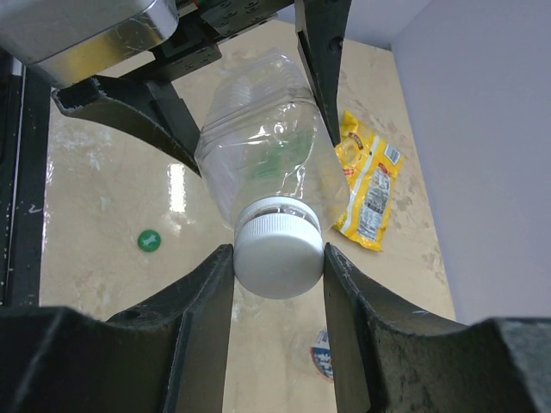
- To make the yellow packet at pixel (370, 161) bump the white cap at pixel (278, 255) by a sideways shove, should the shove go leftward or rightward, as the camera sees it? Return JSON.
- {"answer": "leftward"}
- Nudge the yellow packet at pixel (370, 161) a little leftward in the picture: are the white cap at pixel (278, 255) and the yellow packet at pixel (370, 161) then further apart or closer together? Return JSON.
- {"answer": "closer together"}
